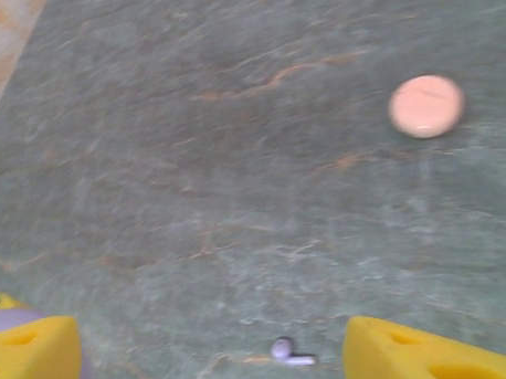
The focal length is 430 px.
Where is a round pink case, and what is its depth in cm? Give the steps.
Pixel: (425, 105)
Edge pixels: (427, 75), (427, 137)
Size in the image = 137 − 75 = 62 px
Physical size ≈ 4.9 cm
Distance from the camera = focal length × physical size / size in the image = 430 × 4.9 / 62 = 34.0 cm
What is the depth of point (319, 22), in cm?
42.0
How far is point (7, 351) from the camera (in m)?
0.073
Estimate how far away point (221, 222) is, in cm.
40.8
